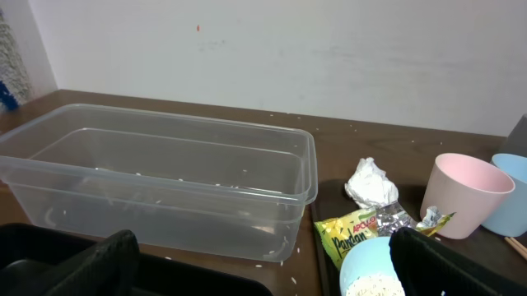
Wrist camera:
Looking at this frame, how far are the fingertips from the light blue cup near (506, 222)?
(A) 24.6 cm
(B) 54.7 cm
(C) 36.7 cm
(C) 36.7 cm

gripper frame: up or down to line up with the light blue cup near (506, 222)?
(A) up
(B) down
(B) down

